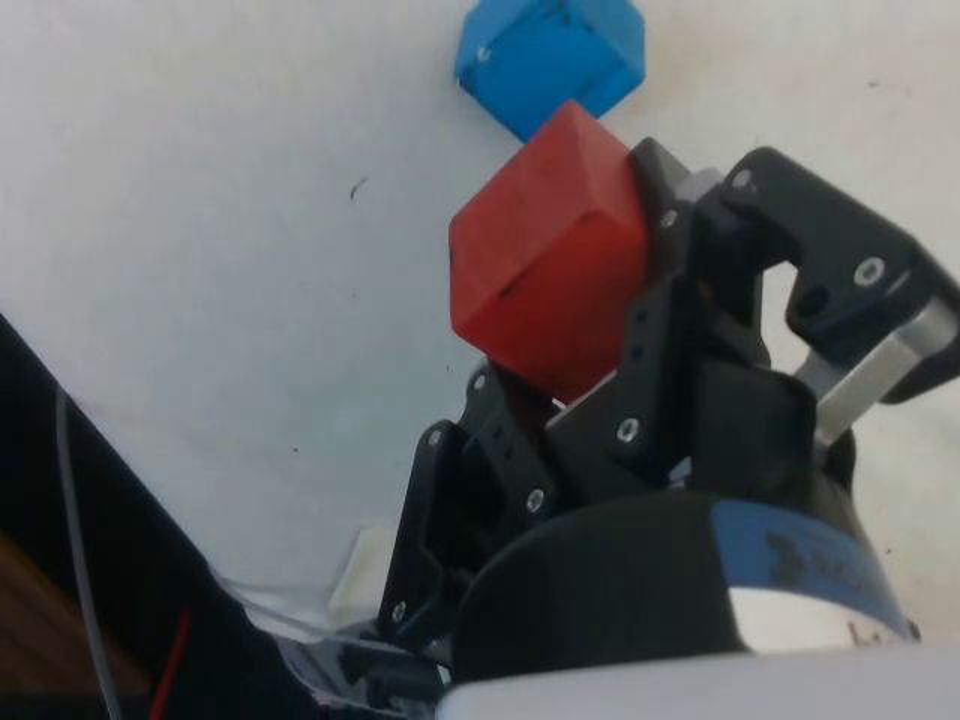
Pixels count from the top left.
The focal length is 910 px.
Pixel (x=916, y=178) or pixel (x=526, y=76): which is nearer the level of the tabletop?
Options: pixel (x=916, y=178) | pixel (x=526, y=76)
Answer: pixel (x=916, y=178)
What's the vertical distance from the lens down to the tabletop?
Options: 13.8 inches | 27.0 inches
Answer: 13.8 inches
